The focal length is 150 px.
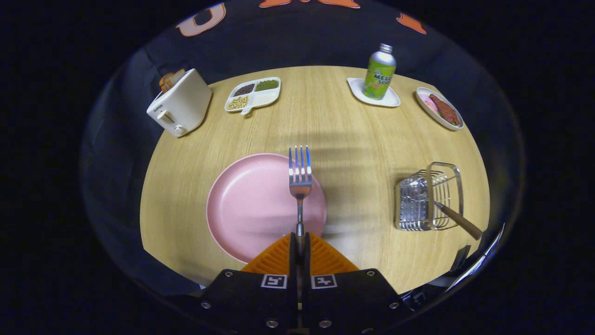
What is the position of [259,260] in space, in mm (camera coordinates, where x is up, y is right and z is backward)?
(-70, -30, -89)

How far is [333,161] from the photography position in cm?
27.3

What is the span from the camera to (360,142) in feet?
0.928

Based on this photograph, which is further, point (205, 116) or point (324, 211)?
point (205, 116)

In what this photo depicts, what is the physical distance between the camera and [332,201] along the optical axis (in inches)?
9.60

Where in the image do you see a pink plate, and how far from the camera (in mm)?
(251, 209), 249 mm

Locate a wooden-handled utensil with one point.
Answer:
(458,221)

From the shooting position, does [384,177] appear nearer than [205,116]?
Yes

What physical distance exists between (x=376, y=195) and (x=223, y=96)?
22.32 inches

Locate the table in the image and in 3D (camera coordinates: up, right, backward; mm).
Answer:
[362, 149], at (55, 118, -276)

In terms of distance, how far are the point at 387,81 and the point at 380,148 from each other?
198 mm

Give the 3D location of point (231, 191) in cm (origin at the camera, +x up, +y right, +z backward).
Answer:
(-3.8, -13.2, -26.1)

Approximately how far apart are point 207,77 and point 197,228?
2.757 feet

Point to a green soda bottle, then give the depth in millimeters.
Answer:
(380, 72), 230 millimeters

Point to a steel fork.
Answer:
(300, 179)

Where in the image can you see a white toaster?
(181,102)

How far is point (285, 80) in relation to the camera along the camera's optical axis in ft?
1.356

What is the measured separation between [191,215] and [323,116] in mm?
390

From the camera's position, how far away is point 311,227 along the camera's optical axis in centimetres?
22.0

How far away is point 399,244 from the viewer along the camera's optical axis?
195 mm

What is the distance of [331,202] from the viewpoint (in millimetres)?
244

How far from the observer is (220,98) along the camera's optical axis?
41.3cm

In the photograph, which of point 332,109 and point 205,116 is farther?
point 205,116
